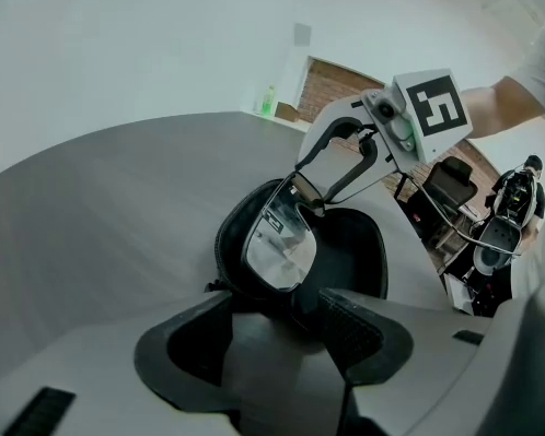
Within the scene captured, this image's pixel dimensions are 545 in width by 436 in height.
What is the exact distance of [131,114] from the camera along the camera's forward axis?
1.124ft

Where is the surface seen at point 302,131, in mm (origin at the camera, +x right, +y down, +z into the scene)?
(173, -498, 877)

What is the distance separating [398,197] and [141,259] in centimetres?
210.7

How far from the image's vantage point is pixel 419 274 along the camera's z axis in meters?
0.183

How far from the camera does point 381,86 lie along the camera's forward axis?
3.784 feet

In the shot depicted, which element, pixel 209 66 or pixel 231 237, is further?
pixel 209 66

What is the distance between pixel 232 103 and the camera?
0.782m

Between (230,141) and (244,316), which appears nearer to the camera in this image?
(244,316)

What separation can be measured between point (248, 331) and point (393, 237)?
0.261m

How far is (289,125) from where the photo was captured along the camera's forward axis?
0.948m

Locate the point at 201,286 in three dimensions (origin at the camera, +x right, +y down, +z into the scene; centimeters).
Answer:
(-5.2, 5.1, 11.3)

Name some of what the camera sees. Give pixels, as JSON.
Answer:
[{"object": "case", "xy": [357, 256]}]

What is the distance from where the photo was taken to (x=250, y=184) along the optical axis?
0.831 ft

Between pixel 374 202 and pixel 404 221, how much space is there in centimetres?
7.7

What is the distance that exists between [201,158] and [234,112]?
0.745 metres

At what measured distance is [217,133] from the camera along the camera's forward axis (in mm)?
422

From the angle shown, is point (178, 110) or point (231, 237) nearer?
point (231, 237)

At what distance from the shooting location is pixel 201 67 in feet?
1.553
